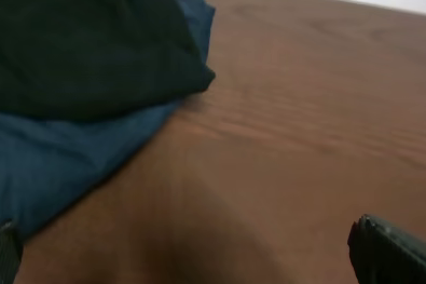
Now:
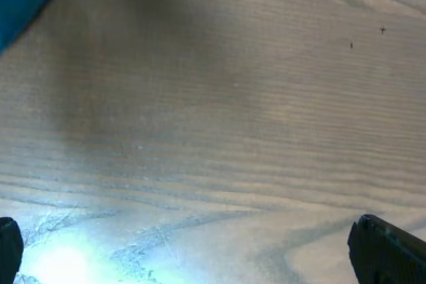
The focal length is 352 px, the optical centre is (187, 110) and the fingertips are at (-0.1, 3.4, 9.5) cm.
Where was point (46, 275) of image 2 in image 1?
out of view
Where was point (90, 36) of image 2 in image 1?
[171, 181]
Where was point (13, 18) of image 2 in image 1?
[116, 150]
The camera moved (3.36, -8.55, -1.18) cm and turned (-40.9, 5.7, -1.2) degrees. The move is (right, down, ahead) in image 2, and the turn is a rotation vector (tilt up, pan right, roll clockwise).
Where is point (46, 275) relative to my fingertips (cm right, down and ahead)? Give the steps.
Match in image 1: out of view, so can't triangulate
Estimated depth ~ 23.8 cm
Right of the camera ~ -9.6 cm
Down from the camera ~ 11.3 cm
Offset = (right, down, depth) - fingertips = (-9.6, 11.3, 23.8) - (-0.1, 3.4, 9.5) = (-9.5, 7.9, 14.3) cm
Between the fingers? no
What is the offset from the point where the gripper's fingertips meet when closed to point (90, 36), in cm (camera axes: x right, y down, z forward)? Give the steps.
Match in image 1: (171, 181)
Lens distortion: small
Corrected for the turn = (171, 181) rotated by (40.9, -5.7, 1.2) degrees = (131, -91)
Parallax in y = -91 - 36 = -127 px
Pixels from centre = -91 - 110 = -201 px
Depth = (focal length * move down - pixels from centre * move ahead) / parallax = (352 * (-8.55) - (-201) * (-1.18)) / (-127) = (-3009.6 - 237.18) / (-127) = -3246.78 / (-127) = 25.6 cm
Right of the camera = (x - centre x) * depth / focal length = (90 - 187) * 25.6 / 352 = -7.1 cm
Down from the camera = (y - centre y) * depth / focal length = (36 - 110) * 25.6 / 352 = -5.4 cm
Offset = (right, down, depth) - fingertips = (-7.1, -5.4, 25.6) - (-0.1, 3.4, 9.5) = (-7.0, -8.8, 16.1) cm
Between the fingers? no
